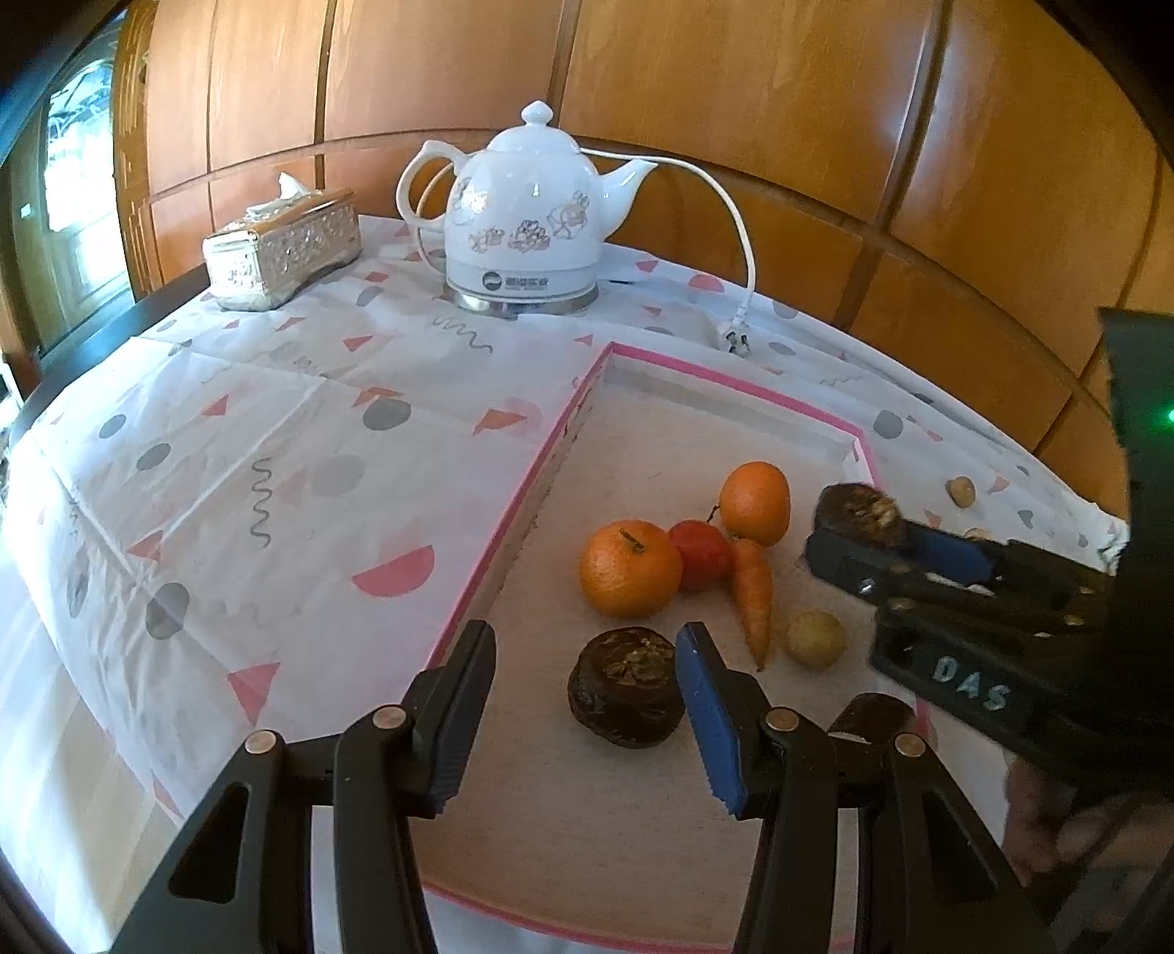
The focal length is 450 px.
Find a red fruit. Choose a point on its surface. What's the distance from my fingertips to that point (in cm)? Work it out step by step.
Where the fingertips would meet: at (582, 628), depth ≈ 13.1 cm
Red fruit: at (706, 555), depth ≈ 18.0 cm
Forward = object depth − fingertip depth = 18.0 − 13.1 = 4.9 cm
Right of the fingertips ≈ 5.1 cm
Down from the fingertips ≈ -1.7 cm
Straight-line distance = √(forward² + right² + down²) = √(4.9² + 5.1² + (-1.7)²) = 7.3 cm
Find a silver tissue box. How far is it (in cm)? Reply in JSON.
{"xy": [299, 236], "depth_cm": 33.7}
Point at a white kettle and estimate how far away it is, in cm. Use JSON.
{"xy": [532, 213], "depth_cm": 29.9}
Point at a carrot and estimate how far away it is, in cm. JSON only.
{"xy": [752, 584], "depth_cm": 17.9}
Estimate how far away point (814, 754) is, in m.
0.062
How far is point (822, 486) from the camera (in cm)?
25.9
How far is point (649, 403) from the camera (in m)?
0.285
